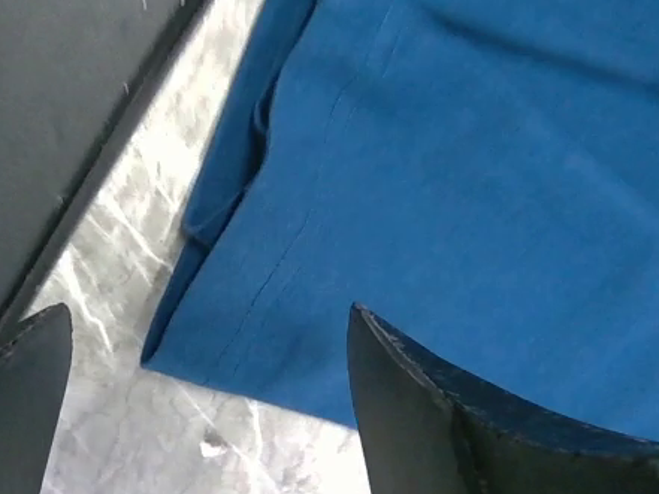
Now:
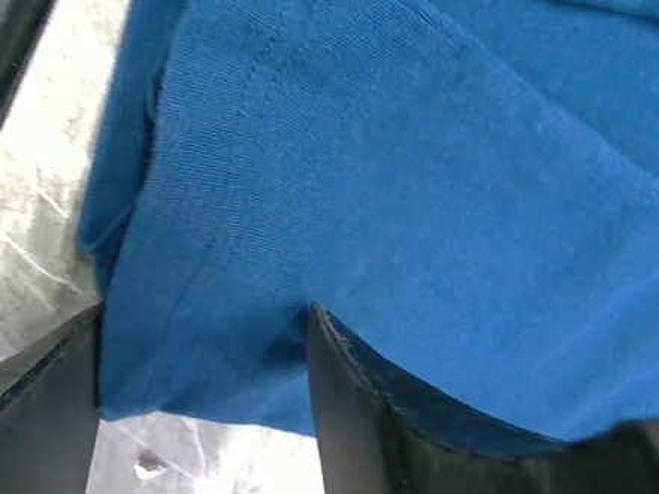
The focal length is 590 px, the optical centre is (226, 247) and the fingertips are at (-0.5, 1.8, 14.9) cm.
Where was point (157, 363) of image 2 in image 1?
[234, 345]
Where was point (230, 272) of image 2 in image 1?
[309, 266]
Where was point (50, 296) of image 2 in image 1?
[151, 274]
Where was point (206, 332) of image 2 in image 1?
[281, 320]
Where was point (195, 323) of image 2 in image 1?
[272, 310]
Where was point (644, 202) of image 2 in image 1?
out of view
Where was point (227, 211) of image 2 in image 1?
[310, 211]
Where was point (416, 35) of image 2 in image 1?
[469, 83]
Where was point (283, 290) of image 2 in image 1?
[351, 286]
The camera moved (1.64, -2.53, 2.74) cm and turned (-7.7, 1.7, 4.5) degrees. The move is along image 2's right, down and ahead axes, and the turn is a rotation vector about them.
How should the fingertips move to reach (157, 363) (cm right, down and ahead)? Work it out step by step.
Same point in image 1: (234, 345)
Lens distortion: small
Without the rotation = (234, 345) rotated by (7.7, -1.7, -4.5) degrees = (221, 265)
Shift in y = 265 − 363 = -98 px
Pixels from centre = 265 − 247 = 18 px
Depth = (focal length × move down − pixels from centre × move ahead) ÷ shift = (590 × (-2.53) − 18 × 2.74) ÷ (-98) = (-1492.7 − 49.32) ÷ (-98) = -1542.02 ÷ (-98) = 15.7 cm
Right of the camera = (x − centre x) × depth ÷ focal length = (157 − 226) × 15.7 ÷ 590 = -1.8 cm
Down from the camera = (y − centre y) × depth ÷ focal length = (363 − 247) × 15.7 ÷ 590 = 3.1 cm
From the fingertips = (right, down, depth) − fingertips = (-1.8, 3.1, 15.7) − (-0.5, 1.8, 14.9) = (-1.3, 1.3, 0.8) cm
Between the fingers? maybe
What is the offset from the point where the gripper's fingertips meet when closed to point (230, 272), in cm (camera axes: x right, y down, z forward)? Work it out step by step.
Same point in image 1: (309, 266)
Lens distortion: small
Without the rotation = (309, 266) rotated by (7.7, -1.7, -4.5) degrees = (290, 181)
Shift in y = 181 − 272 = -91 px
Pixels from centre = 181 − 247 = -66 px
Depth = (focal length × move down − pixels from centre × move ahead) ÷ shift = (590 × (-2.53) − (-66) × 2.74) ÷ (-91) = (-1492.7 − (-180.84)) ÷ (-91) = -1311.86 ÷ (-91) = 14.4 cm
Right of the camera = (x − centre x) × depth ÷ focal length = (230 − 226) × 14.4 ÷ 590 = 0.1 cm
Down from the camera = (y − centre y) × depth ÷ focal length = (272 − 247) × 14.4 ÷ 590 = 0.6 cm
From the fingertips = (right, down, depth) − fingertips = (0.1, 0.6, 14.4) − (-0.5, 1.8, 14.9) = (0.6, -1.2, -0.5) cm
Between the fingers? maybe
